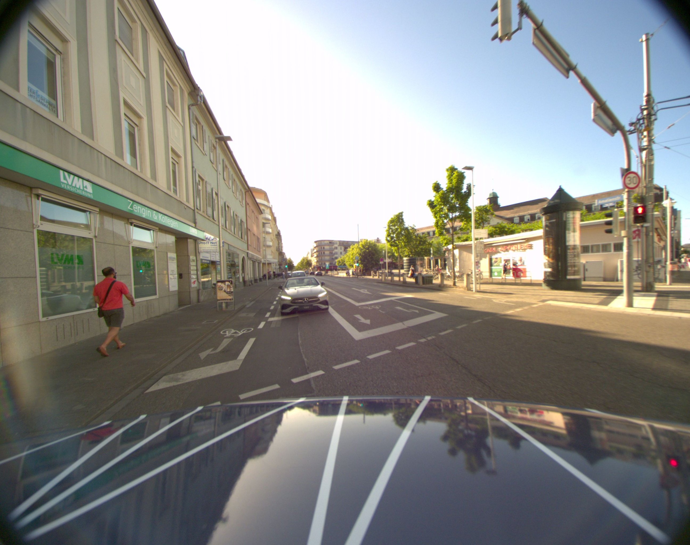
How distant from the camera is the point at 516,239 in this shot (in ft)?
71.6

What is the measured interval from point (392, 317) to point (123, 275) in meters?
8.30

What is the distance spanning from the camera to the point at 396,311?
29.4 feet

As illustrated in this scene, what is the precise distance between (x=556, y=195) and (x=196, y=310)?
1870cm

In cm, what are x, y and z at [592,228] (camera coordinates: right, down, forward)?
(1644, -312, 1616)

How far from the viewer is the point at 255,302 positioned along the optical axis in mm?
13658

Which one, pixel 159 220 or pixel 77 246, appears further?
pixel 159 220

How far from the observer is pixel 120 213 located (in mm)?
6485

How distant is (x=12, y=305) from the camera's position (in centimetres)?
431

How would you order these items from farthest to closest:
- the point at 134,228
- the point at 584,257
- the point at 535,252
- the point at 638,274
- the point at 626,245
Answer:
the point at 535,252, the point at 584,257, the point at 626,245, the point at 638,274, the point at 134,228

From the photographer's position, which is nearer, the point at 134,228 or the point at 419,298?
the point at 134,228

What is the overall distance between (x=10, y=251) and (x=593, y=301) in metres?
16.2

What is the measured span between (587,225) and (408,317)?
1688 centimetres

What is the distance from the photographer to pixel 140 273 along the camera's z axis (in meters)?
8.11

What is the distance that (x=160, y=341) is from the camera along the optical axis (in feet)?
20.2

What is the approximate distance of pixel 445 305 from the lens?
966 centimetres

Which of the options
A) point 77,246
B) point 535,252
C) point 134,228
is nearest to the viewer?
point 77,246

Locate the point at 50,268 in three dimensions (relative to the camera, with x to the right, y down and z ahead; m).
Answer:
(-6.23, -0.13, 5.11)

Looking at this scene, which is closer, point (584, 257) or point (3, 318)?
point (3, 318)

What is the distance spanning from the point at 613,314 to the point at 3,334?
1421 cm

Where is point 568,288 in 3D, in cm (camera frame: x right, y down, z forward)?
(1127, 69, 1228)

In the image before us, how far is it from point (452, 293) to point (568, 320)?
728 centimetres

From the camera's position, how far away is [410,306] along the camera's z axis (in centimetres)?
970
